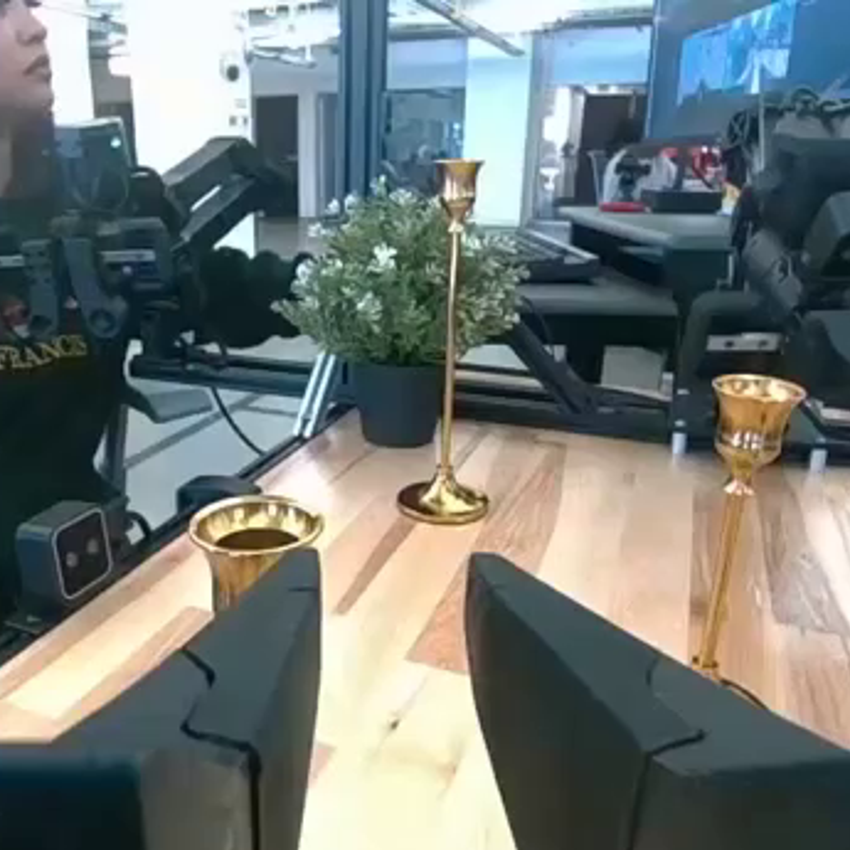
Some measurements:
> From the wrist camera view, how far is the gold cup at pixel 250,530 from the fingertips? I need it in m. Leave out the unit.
0.099
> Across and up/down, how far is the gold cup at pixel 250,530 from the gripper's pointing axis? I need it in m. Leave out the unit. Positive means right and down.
[-0.028, 0.036]
